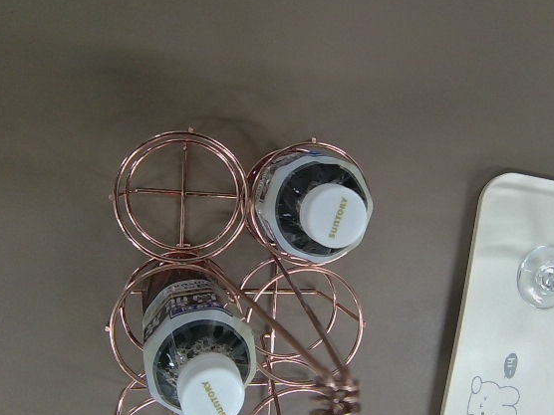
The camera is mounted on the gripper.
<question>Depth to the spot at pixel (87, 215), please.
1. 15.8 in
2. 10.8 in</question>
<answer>1</answer>
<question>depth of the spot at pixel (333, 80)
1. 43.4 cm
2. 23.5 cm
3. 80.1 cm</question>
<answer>1</answer>
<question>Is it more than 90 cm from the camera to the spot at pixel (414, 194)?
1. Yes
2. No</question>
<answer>2</answer>
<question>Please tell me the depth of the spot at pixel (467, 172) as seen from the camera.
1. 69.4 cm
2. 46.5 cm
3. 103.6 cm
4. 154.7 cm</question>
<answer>2</answer>
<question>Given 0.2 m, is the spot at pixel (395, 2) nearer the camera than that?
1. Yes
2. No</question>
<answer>2</answer>
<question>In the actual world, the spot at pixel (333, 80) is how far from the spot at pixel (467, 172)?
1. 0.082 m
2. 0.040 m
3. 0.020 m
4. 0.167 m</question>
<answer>4</answer>
